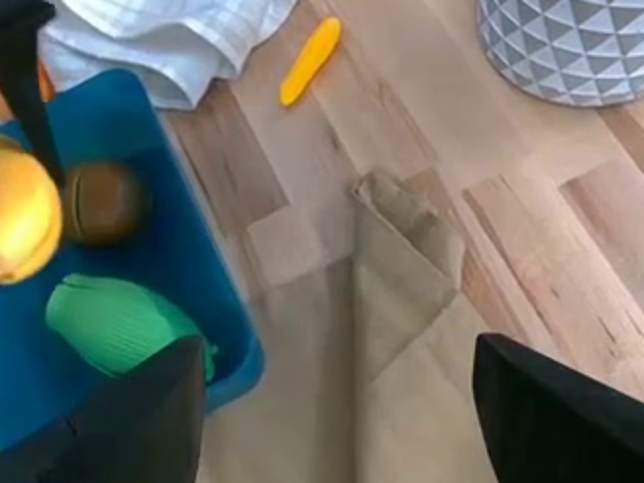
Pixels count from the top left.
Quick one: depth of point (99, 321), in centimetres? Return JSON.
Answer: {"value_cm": 31.0}
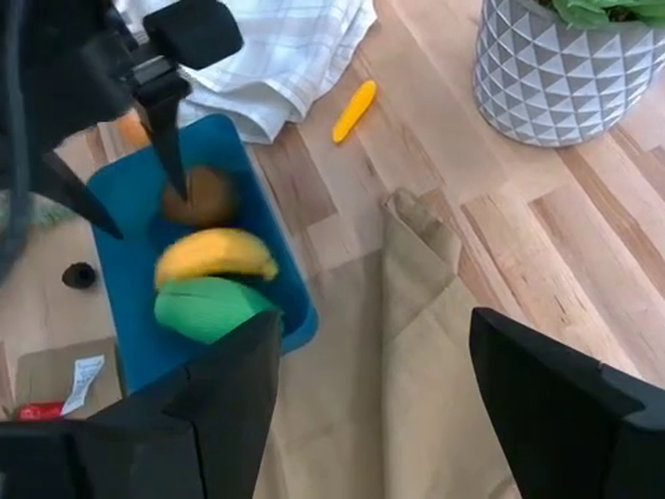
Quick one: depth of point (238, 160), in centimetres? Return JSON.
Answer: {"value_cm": 35.5}
